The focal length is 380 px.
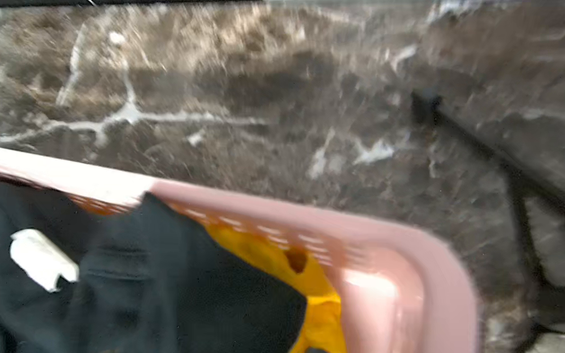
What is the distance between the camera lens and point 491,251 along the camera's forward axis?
0.618 feet

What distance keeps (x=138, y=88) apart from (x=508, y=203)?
227 millimetres

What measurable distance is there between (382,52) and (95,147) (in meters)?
0.200

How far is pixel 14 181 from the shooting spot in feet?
0.580

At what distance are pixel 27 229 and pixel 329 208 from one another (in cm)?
15.1

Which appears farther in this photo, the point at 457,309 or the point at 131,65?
the point at 131,65

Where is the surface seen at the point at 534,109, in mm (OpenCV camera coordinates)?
(114, -31, 202)

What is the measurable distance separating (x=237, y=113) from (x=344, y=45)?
7.4 cm

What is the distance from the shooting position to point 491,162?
0.199 meters

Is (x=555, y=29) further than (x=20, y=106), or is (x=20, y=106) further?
(x=20, y=106)

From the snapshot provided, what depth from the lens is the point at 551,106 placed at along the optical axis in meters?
0.200

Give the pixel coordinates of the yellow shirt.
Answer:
[318,316]

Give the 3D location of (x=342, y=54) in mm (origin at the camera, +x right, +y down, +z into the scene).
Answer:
(33, -68, 233)

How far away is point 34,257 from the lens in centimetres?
16.1

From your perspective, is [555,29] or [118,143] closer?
[555,29]

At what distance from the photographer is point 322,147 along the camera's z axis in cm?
21.9

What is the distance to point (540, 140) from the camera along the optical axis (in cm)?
19.7

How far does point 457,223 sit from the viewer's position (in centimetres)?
19.4
